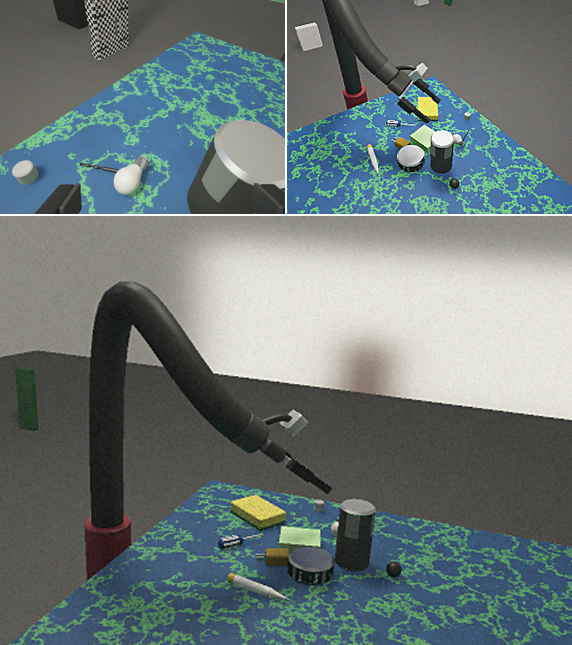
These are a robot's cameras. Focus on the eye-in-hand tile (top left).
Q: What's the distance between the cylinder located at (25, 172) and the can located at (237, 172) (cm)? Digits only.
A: 23.2
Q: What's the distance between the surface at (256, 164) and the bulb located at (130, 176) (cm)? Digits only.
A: 13.6
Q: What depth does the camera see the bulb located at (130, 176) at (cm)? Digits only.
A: 22.8
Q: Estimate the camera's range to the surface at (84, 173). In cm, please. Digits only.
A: 26.2
